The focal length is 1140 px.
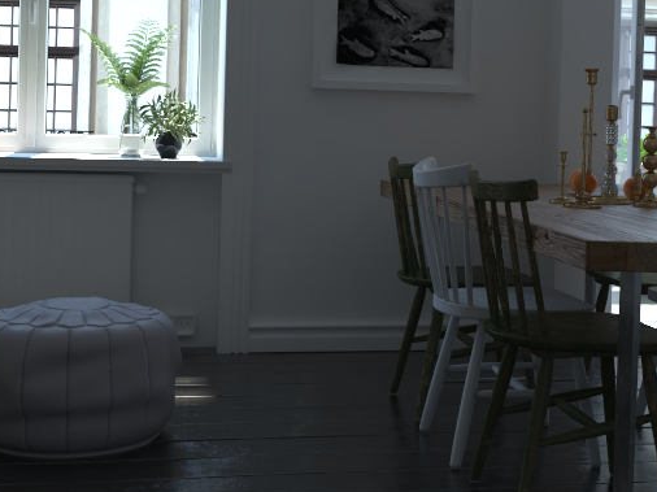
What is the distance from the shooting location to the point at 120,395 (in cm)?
324

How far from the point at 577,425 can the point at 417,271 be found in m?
0.72

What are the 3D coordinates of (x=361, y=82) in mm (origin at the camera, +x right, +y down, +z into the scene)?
(134, -664, 4606)

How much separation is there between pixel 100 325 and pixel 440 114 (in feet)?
6.45

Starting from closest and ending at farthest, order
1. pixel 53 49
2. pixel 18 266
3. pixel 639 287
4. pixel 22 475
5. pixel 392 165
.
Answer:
pixel 639 287 < pixel 22 475 < pixel 392 165 < pixel 18 266 < pixel 53 49

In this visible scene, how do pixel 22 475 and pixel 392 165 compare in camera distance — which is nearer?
pixel 22 475

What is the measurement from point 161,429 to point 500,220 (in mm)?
1222

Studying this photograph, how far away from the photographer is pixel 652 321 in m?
5.46

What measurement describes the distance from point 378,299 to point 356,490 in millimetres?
1804

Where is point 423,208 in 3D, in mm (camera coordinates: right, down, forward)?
(275, -109, 3286)

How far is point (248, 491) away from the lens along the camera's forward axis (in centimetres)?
299

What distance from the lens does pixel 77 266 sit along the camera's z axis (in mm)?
4586

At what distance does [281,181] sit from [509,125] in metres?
0.99

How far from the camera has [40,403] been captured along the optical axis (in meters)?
3.18

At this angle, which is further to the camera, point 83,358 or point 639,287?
point 83,358

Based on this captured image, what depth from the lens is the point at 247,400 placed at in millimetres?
3915

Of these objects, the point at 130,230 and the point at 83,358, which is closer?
the point at 83,358

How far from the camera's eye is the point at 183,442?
3.42m

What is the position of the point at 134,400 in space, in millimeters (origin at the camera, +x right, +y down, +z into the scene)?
(-536, 425, 3269)

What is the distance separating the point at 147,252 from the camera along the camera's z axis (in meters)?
4.71

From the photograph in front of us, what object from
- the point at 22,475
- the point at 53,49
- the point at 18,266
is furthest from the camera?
the point at 53,49

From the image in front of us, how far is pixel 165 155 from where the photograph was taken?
4697mm

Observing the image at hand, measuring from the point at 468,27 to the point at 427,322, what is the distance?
124 centimetres
